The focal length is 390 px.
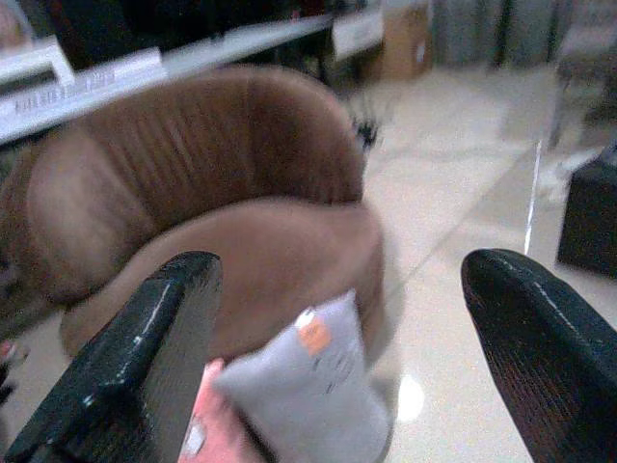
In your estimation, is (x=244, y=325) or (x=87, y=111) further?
(x=87, y=111)

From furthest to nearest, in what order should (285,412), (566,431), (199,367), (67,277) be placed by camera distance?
1. (67,277)
2. (285,412)
3. (199,367)
4. (566,431)

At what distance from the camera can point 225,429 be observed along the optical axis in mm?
677

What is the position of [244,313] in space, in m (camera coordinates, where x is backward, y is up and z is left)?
(-0.744, -0.152, 0.125)

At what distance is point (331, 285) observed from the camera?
793 millimetres

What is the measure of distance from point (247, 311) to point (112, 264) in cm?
44.5

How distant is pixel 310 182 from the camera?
3.198 feet

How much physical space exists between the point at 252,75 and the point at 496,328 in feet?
3.54

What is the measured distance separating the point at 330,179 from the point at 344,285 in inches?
10.92

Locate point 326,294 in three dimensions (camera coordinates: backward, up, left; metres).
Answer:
(-0.778, -0.123, -0.030)

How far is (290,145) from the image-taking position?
0.97 m

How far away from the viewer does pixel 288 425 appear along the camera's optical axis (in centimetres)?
65.3

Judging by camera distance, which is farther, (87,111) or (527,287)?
(87,111)

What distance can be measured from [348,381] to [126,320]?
682 mm

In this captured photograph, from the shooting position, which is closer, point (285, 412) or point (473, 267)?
point (473, 267)

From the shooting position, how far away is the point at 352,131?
0.95 meters

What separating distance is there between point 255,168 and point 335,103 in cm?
27.3

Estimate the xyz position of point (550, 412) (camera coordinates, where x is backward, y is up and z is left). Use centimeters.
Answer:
(-6.7, -3.1, -4.1)

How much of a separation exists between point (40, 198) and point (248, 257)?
497 mm

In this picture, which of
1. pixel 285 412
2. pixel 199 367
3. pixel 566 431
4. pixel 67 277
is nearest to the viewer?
pixel 566 431

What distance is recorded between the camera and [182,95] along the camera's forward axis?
1053mm

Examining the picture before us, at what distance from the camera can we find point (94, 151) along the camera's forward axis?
0.99 m

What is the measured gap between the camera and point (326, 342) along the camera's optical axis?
662 mm
